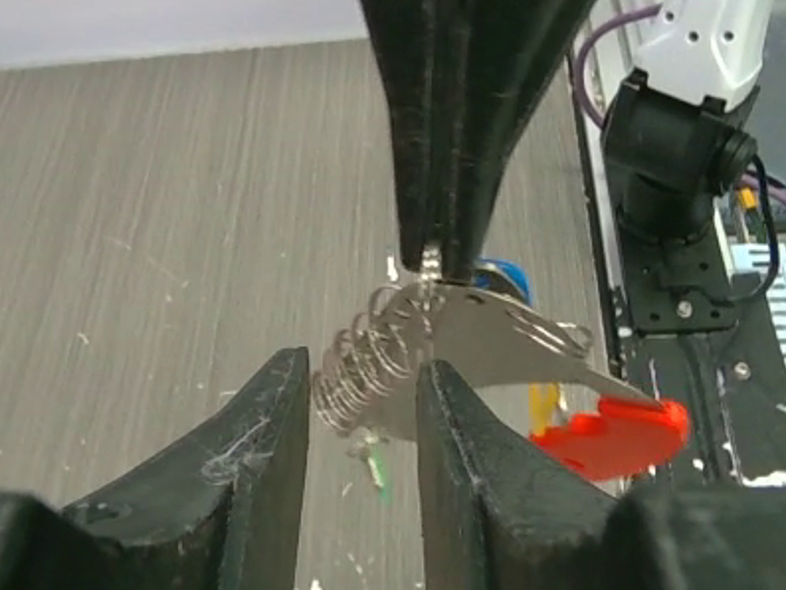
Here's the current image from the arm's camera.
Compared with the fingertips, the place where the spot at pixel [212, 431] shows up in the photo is lower.
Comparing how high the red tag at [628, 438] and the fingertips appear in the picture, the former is lower.
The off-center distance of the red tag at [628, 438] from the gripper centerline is 0.07 meters to the right.
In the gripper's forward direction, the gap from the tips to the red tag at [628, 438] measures 0.01 meters.
